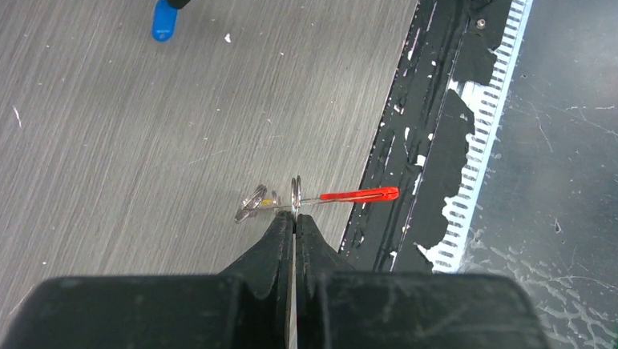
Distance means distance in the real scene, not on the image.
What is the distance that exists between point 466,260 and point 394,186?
0.110m

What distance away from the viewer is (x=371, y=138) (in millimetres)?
385

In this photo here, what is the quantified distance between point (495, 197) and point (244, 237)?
0.278m

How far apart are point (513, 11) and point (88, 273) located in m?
0.557

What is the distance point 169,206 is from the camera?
36.2cm

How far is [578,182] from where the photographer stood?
1.292 feet

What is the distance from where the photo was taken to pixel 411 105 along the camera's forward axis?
1.286 ft

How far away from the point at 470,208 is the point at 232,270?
353 millimetres

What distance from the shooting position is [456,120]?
390 millimetres

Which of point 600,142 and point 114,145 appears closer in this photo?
point 114,145

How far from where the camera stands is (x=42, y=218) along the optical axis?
1.151ft

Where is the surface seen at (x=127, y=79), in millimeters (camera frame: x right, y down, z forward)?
(-199, -104, 372)

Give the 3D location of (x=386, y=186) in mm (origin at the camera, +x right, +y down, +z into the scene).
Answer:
(84, 13, 380)

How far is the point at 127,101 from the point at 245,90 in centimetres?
12.9

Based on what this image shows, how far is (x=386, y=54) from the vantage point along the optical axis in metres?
0.397

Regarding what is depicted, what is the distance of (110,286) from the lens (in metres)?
0.033

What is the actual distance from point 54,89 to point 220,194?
21.6cm

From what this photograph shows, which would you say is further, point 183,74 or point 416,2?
point 416,2

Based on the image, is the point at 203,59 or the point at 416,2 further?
the point at 416,2

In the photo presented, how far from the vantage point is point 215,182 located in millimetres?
368

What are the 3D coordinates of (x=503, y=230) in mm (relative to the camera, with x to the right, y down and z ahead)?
(213, 61, 382)
